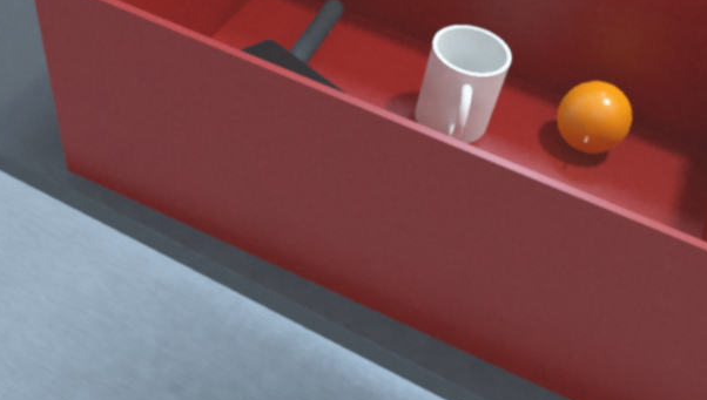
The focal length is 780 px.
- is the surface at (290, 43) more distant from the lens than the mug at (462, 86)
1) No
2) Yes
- 2
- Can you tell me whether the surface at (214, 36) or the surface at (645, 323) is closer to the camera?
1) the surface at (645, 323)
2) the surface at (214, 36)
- 1
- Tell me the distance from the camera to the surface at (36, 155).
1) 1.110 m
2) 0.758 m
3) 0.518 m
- 2
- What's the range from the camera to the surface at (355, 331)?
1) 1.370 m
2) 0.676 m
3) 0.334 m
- 2
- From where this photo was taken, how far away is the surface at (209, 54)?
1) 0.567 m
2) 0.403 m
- 1
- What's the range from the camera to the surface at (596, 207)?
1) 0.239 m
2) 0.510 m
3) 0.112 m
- 2
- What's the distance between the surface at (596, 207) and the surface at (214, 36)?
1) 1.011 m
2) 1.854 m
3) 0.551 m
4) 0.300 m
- 3
